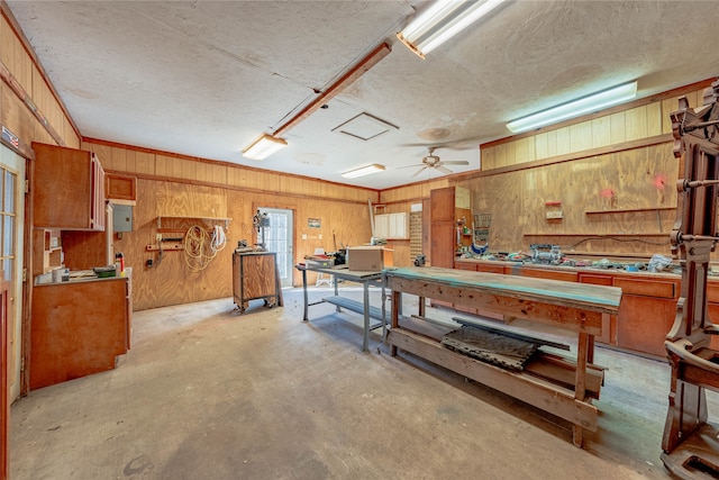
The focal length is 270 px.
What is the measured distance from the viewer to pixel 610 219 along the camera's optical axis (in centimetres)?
353

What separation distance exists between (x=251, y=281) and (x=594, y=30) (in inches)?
198

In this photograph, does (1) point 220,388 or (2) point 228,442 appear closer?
(2) point 228,442

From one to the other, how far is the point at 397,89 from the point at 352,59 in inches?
27.2

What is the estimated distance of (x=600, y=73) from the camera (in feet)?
8.61

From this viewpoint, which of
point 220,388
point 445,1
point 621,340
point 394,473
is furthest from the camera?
point 621,340

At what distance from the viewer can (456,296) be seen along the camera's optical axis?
226 centimetres

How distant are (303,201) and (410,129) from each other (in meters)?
3.61

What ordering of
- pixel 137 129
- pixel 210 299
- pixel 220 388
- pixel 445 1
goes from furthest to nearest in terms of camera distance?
pixel 210 299
pixel 137 129
pixel 220 388
pixel 445 1

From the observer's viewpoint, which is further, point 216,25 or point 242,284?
point 242,284

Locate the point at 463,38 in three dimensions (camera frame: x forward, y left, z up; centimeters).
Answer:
(216, -84, 163)

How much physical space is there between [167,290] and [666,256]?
7.30 m

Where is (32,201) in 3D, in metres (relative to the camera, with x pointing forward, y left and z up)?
(2.20, 2.71, 0.32)

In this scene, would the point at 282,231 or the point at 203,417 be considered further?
the point at 282,231

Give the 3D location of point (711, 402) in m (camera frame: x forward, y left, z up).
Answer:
(2.07, -2.74, -1.27)

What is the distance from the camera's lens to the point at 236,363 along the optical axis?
2.76 metres

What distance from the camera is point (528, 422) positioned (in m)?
1.87

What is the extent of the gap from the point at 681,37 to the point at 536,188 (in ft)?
7.02

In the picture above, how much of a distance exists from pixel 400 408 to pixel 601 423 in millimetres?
1395

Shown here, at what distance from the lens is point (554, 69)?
8.39ft

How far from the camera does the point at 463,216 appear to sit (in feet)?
15.5

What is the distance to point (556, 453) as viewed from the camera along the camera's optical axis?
1599 mm

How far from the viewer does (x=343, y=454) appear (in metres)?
1.61
